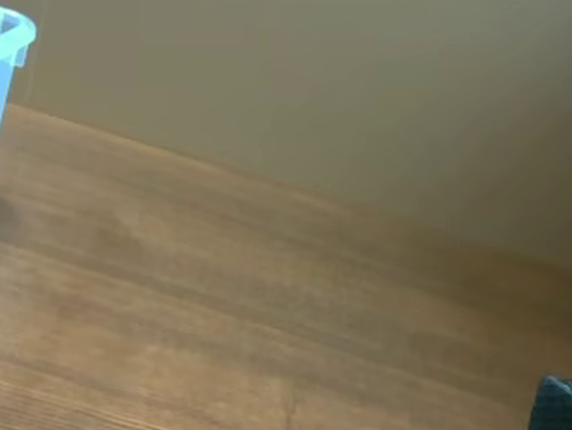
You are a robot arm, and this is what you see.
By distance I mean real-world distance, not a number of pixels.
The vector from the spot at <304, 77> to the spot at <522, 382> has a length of 13in.
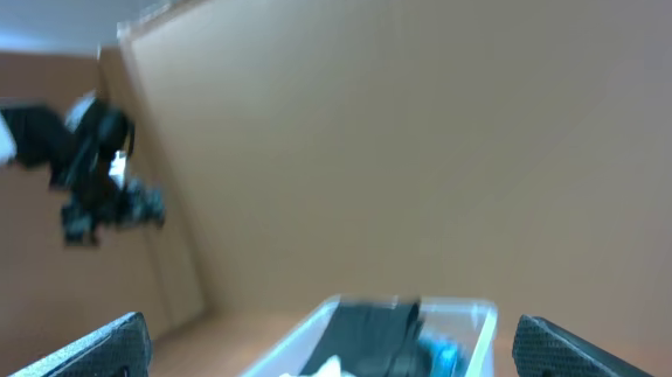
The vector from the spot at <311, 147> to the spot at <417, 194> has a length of 10in.
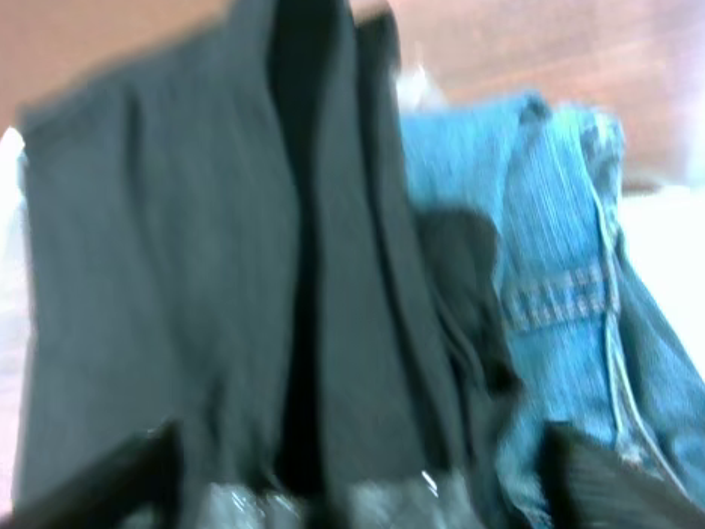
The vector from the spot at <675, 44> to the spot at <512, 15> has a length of 3in.
